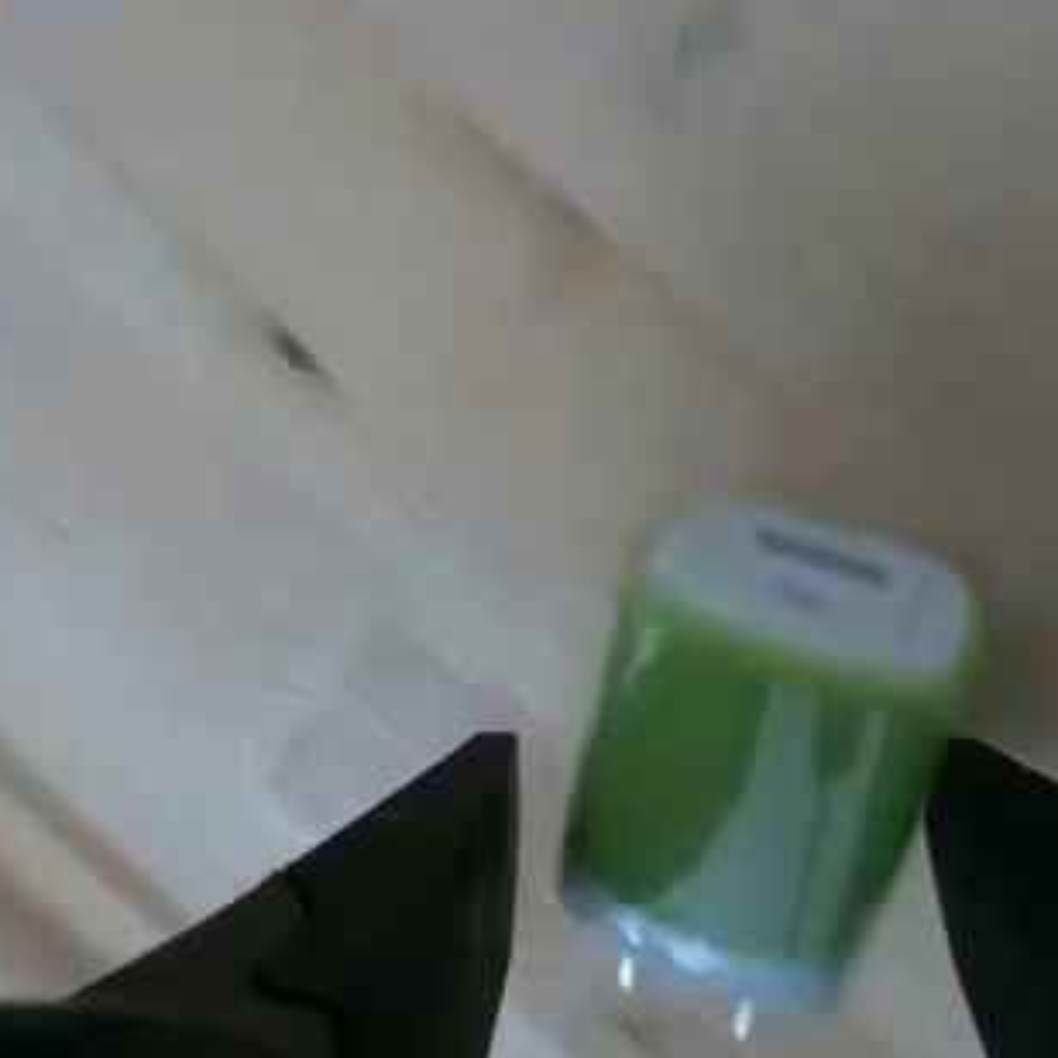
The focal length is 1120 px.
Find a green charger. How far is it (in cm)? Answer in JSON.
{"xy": [791, 657], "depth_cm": 8.4}
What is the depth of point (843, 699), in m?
0.08
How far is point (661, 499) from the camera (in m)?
0.11
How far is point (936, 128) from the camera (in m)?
0.09
